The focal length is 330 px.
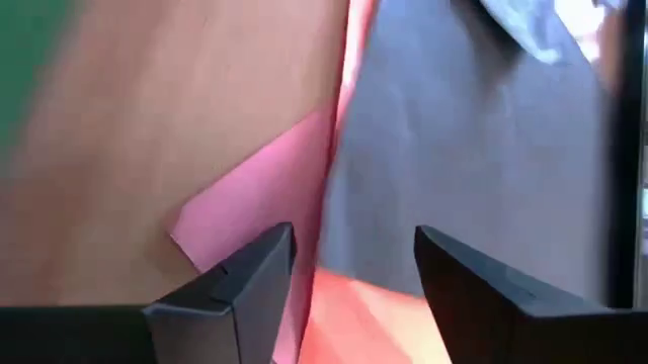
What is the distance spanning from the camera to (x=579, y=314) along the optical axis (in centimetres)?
4.8

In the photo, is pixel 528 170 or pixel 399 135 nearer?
pixel 399 135

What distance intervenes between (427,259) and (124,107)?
90 millimetres

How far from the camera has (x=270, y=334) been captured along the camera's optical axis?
0.083 metres

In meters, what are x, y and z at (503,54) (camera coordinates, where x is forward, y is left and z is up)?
(0.189, -0.104, 0.075)

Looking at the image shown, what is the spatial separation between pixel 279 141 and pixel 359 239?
0.047 metres

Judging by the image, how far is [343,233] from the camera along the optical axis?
11.7 cm

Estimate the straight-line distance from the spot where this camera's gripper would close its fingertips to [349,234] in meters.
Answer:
0.010

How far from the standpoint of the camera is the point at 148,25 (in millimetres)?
83

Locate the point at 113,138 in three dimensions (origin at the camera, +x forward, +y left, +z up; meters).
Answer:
(0.078, 0.051, 0.011)

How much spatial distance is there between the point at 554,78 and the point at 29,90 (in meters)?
0.281

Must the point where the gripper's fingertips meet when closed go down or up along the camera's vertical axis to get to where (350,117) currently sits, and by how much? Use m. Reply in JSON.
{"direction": "up", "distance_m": 0.043}

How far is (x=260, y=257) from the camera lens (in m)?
0.077

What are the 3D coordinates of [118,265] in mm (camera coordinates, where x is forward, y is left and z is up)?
(79, 50, -20)

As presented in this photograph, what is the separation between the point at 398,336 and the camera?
133 millimetres

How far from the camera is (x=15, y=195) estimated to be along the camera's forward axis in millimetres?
68

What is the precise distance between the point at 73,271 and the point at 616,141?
41.0 cm

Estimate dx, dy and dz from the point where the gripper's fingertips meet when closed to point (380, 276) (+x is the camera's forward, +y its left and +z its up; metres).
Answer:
(0.018, -0.011, -0.018)

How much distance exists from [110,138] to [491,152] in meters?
0.174

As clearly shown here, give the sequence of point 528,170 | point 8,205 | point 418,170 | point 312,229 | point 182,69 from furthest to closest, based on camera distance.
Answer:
point 528,170 > point 418,170 > point 312,229 > point 182,69 > point 8,205

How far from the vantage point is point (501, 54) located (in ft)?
0.614

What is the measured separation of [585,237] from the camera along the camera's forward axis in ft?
0.845

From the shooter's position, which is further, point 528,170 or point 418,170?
point 528,170

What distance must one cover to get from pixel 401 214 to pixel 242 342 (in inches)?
3.49

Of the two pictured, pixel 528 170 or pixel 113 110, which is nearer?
pixel 113 110

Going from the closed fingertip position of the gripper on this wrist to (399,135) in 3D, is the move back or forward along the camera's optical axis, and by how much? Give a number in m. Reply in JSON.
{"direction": "forward", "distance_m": 0.026}

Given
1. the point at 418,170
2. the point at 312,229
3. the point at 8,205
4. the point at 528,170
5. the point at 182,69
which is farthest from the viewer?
the point at 528,170
